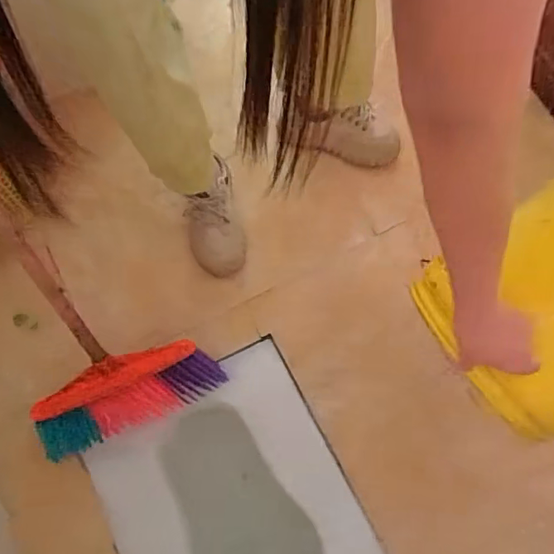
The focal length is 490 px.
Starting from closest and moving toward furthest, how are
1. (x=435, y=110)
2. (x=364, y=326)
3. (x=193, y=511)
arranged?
(x=435, y=110), (x=193, y=511), (x=364, y=326)

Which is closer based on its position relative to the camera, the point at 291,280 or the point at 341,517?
the point at 341,517

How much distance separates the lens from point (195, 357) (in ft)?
2.87

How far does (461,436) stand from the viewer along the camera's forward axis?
87.2 cm

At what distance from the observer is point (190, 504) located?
870mm

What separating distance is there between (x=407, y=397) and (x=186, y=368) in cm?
42.7

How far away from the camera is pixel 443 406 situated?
0.90 m

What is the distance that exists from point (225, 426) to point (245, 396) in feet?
0.30

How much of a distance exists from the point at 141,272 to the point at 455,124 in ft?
2.74

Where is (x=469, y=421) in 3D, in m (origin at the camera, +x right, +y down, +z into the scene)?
(0.361, 0.271, 0.874)

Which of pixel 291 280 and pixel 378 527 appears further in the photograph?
pixel 291 280

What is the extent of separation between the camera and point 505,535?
0.78m

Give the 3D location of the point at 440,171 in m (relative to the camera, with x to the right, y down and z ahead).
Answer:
(0.124, -0.077, 0.385)

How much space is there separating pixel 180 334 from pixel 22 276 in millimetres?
354

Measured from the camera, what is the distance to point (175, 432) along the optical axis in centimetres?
92.6

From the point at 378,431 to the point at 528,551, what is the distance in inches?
12.67

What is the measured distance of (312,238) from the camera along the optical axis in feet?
3.39

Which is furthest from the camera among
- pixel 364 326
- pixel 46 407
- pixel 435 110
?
pixel 364 326

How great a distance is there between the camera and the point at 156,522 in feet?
2.72

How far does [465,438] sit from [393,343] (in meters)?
0.22

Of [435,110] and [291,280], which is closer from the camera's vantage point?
[435,110]

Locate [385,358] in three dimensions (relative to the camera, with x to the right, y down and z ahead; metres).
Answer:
(0.215, 0.164, 0.947)

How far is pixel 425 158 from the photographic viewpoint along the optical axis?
38.4 cm
